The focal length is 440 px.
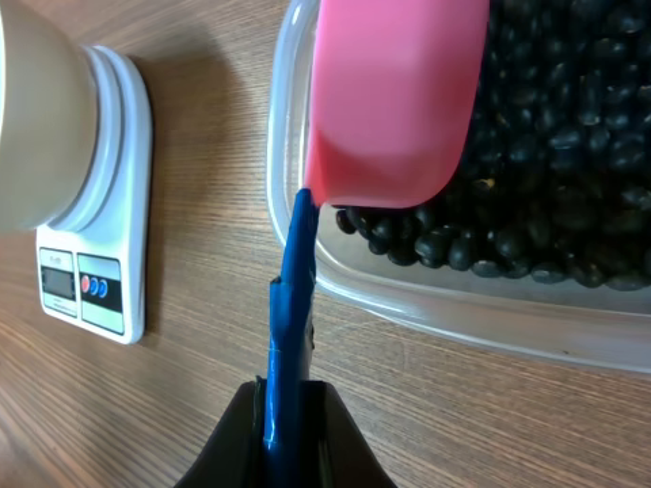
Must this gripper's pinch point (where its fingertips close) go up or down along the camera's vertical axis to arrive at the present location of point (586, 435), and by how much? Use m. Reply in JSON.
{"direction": "down", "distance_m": 0.032}

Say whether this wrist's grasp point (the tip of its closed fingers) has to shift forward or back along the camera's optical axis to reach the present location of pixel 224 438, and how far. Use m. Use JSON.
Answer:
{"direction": "back", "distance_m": 0.028}

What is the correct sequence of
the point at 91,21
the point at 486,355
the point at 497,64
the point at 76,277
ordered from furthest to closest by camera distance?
the point at 91,21 > the point at 76,277 > the point at 486,355 > the point at 497,64

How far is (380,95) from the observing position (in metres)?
0.10

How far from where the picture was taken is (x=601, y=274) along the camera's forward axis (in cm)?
12.6

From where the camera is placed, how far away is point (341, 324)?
0.713 ft

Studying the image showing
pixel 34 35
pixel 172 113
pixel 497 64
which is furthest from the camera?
pixel 172 113

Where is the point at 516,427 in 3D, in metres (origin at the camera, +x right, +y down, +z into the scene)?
(0.072, 0.070, 0.172)

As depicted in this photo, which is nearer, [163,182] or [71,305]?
[163,182]

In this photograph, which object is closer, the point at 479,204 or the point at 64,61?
the point at 479,204

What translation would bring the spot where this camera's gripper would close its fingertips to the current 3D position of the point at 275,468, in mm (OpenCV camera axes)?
(0, 1, -26)

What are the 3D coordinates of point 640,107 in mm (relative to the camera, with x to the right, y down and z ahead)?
(90, -39, 133)

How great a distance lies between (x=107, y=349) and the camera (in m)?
0.34

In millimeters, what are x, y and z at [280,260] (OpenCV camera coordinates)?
(-25, 9, 240)

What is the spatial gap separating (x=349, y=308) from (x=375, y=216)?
2.79 inches

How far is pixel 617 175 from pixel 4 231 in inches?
12.56

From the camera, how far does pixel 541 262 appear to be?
0.14m

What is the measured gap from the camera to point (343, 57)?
10.1 cm

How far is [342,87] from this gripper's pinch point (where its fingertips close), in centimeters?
7.3

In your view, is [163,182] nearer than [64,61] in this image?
No

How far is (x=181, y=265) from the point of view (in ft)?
0.95

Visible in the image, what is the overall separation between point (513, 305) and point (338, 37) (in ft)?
0.25

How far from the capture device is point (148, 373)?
0.31 m

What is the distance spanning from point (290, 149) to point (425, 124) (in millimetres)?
54

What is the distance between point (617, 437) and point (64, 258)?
0.37m

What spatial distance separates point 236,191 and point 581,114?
178 mm

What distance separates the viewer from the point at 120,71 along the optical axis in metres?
0.30
